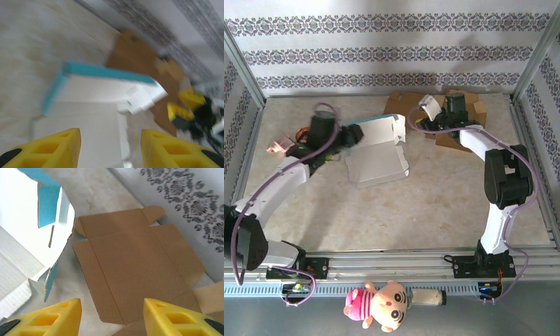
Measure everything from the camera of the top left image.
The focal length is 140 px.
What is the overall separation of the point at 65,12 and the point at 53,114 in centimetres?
26.5

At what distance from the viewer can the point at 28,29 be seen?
11.52 inches

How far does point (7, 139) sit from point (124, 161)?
0.889ft

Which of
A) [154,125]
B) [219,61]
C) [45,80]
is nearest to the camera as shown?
[45,80]

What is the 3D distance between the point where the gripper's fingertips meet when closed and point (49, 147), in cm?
3.9

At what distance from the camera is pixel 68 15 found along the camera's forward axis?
365 millimetres

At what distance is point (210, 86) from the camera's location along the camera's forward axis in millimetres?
752

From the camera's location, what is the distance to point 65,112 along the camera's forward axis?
0.980ft

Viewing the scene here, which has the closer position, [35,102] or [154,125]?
[35,102]

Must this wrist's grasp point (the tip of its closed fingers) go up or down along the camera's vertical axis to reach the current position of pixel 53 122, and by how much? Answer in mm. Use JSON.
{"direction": "down", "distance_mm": 42}

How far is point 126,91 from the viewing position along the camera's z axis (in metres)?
0.326

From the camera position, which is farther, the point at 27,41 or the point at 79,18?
the point at 79,18

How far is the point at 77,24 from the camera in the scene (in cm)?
37.6

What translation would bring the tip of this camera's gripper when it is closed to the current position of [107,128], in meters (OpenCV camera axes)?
(-0.008, 0.077, 0.259)

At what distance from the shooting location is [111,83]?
0.256 metres

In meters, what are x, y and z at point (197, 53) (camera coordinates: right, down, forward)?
(0.381, -0.136, 0.588)

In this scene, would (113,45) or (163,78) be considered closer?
(113,45)

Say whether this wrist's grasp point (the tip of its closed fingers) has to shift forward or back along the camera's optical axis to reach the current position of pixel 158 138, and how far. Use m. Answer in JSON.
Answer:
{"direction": "back", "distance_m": 0.018}

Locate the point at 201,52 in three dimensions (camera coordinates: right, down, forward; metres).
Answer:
(0.391, -0.139, 0.578)

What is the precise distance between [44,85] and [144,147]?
25.7cm

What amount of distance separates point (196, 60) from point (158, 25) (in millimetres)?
300

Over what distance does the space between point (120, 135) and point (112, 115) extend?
0.059m

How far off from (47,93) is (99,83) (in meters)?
0.119

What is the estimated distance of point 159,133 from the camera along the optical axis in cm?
8.2

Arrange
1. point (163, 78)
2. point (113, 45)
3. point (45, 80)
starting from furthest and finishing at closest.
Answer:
point (163, 78), point (113, 45), point (45, 80)

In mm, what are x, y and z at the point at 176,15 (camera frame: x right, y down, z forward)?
(212, -222, 434)

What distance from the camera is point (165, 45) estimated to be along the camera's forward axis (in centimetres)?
56.3
